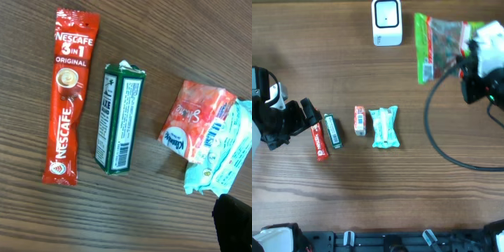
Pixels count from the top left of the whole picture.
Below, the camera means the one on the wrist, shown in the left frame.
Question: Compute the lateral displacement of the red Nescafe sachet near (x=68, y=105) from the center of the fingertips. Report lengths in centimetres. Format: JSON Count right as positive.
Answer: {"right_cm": -2.8}

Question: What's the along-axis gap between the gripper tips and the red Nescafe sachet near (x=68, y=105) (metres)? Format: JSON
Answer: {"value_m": 0.112}

